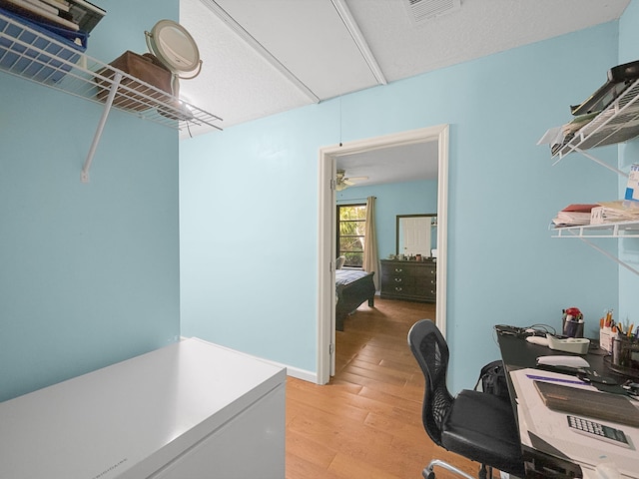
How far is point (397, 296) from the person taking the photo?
5801 millimetres

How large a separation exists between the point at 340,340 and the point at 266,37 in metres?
3.30

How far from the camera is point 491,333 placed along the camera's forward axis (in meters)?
1.81

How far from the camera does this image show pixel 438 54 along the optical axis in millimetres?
1765

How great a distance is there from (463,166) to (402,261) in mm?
4040

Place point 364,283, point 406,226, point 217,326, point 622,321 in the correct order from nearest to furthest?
1. point 622,321
2. point 217,326
3. point 364,283
4. point 406,226

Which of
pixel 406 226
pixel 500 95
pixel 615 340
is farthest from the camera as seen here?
pixel 406 226

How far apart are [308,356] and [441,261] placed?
151 cm

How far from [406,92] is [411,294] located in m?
4.50

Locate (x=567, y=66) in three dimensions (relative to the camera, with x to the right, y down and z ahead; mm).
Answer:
(1507, -1052, 1587)

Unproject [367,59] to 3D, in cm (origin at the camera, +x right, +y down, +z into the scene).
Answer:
(33, -124, 180)

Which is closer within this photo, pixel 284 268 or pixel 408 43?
pixel 408 43

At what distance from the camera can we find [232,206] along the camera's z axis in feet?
9.52

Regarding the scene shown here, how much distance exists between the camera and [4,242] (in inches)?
29.2

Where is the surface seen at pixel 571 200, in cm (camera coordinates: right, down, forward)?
(154, -24, 159)

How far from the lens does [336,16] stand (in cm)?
146

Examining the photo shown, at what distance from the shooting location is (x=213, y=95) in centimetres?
227

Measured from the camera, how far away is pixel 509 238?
1751 millimetres

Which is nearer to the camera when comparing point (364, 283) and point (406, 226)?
point (364, 283)

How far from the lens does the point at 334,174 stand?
2.54 m

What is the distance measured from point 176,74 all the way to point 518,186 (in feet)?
6.58

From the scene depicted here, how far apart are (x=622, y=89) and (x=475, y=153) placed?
97cm
